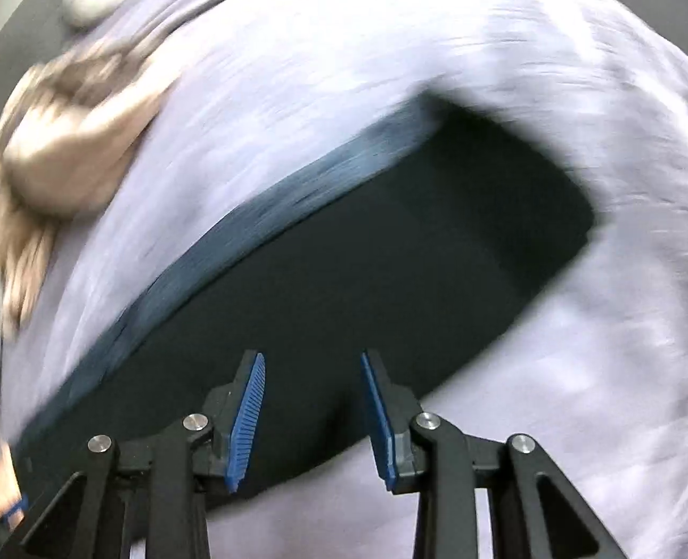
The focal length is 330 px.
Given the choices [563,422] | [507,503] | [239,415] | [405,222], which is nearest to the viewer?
[507,503]

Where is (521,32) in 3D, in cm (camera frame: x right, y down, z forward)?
(15.7, -20.5, 18.8)

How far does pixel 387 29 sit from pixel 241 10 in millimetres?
265

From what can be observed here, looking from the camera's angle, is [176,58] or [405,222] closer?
[405,222]

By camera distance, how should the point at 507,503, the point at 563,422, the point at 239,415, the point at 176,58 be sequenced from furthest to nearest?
1. the point at 176,58
2. the point at 563,422
3. the point at 239,415
4. the point at 507,503

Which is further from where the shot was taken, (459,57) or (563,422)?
(459,57)

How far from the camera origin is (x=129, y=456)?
62mm

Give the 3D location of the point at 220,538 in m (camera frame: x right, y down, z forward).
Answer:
(-0.078, 0.178, 0.160)

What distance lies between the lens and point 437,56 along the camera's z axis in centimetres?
20.9

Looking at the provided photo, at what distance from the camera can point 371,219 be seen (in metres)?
0.19

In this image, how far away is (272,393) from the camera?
17.9 cm

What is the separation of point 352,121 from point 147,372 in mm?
242

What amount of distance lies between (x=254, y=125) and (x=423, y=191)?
150 mm

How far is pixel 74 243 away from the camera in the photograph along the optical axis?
1.098 feet

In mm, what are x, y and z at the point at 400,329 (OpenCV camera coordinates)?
(29, 26, 169)

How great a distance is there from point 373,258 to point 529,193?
10.1cm

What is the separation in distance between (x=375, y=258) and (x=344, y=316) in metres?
0.04

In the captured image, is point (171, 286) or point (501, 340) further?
point (171, 286)

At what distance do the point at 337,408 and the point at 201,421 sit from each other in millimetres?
103

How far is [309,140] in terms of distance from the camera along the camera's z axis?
0.22 m

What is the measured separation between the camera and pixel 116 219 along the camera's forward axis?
286mm

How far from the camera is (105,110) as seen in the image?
24.5 cm

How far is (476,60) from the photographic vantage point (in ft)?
0.65
